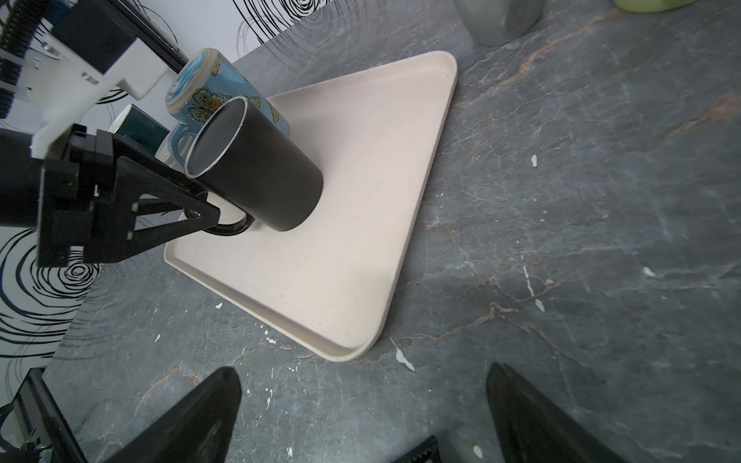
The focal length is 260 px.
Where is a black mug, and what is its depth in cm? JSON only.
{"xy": [245, 161], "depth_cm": 21.0}
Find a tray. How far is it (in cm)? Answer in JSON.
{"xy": [312, 277], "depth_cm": 23.0}
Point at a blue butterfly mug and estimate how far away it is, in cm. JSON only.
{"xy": [209, 82], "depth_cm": 26.5}
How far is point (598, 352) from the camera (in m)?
0.12
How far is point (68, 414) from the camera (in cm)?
36.7
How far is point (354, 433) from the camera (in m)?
0.16
